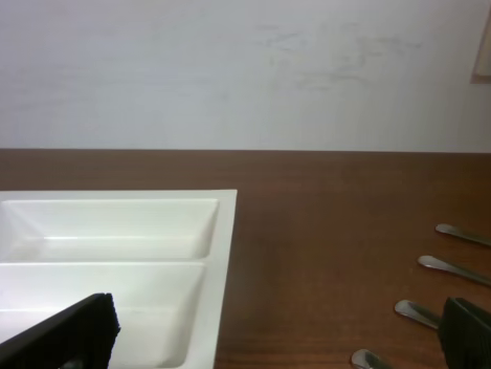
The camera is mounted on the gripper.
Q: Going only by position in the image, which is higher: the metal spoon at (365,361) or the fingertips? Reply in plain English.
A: The fingertips are higher in the image.
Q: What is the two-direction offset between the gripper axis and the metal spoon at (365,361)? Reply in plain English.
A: Needs 6.9 cm to the right and 15.9 cm down to point at the metal spoon at (365,361).
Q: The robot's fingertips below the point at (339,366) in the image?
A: No.
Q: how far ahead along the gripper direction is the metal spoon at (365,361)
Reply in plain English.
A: 11.1 cm along the approach axis.
